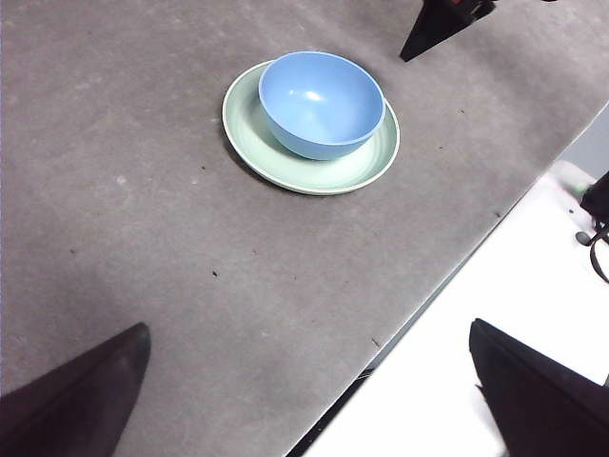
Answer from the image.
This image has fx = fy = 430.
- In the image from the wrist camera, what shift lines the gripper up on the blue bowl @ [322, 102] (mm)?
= right 11 and up 32
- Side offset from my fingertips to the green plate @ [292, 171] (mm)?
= left 21
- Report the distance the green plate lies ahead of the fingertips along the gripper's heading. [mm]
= 348
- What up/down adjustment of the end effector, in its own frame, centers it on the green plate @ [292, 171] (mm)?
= down 33
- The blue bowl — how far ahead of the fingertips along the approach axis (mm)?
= 431
